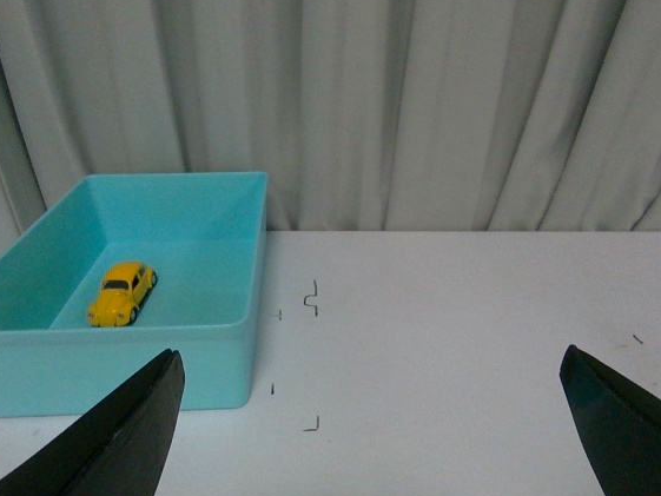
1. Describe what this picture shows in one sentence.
A toy car sits in an open bin on a white table in front of a grey curtain, with two dark gripper fingers at the lower edges of the view.
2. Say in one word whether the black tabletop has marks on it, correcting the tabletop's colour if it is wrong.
White
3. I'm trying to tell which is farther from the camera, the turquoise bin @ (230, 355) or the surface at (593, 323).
The surface at (593, 323) is more distant.
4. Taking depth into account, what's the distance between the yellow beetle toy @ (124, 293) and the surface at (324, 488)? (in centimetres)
It's about 28.6 cm.
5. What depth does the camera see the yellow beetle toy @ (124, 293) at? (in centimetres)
I'd estimate 48.7 cm.
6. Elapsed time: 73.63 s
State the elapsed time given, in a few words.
73.63 s
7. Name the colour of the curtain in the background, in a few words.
Light grey
